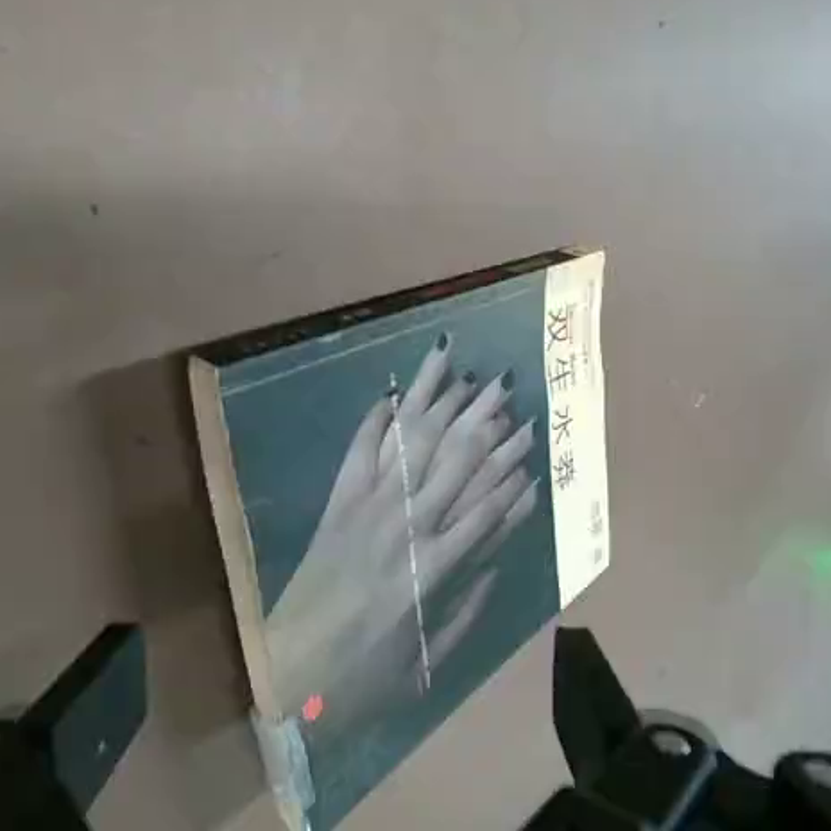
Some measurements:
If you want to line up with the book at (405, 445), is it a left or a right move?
right
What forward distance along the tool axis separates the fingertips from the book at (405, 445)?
roughly 0.084m
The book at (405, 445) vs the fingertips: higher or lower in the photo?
higher
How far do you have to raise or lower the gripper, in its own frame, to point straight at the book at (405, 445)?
up by 0.029m
